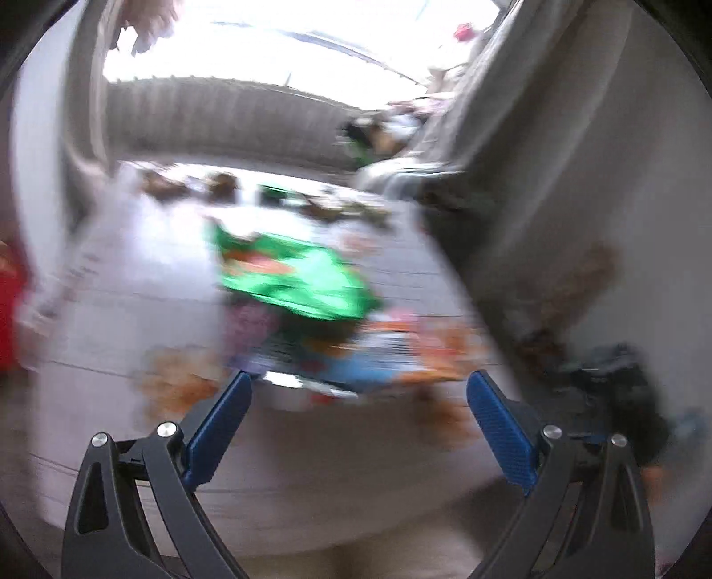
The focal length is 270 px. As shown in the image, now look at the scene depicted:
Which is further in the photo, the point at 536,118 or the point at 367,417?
the point at 536,118

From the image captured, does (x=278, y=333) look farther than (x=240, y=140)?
No

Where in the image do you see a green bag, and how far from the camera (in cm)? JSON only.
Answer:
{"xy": [294, 276], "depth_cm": 26.0}

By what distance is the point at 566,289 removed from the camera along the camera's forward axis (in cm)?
126.7

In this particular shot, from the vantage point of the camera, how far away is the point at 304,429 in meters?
0.22

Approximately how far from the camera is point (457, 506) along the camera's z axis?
20.9 centimetres

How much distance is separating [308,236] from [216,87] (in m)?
1.88

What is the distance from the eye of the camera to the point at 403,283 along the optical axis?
431 mm

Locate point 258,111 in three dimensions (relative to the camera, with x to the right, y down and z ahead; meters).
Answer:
(-0.709, -1.382, 1.567)

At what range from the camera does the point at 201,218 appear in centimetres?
36.4

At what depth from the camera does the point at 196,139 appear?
1.53 meters

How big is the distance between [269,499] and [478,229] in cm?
138.1

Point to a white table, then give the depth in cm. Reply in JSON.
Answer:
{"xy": [134, 276], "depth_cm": 24.5}

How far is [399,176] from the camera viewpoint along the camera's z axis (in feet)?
3.32

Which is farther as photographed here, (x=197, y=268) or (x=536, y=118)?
(x=536, y=118)

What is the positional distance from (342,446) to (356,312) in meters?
0.12

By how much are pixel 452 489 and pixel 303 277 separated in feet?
0.89

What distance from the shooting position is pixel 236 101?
56.97 inches

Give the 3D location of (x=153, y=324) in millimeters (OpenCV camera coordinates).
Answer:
(-205, 26, 222)
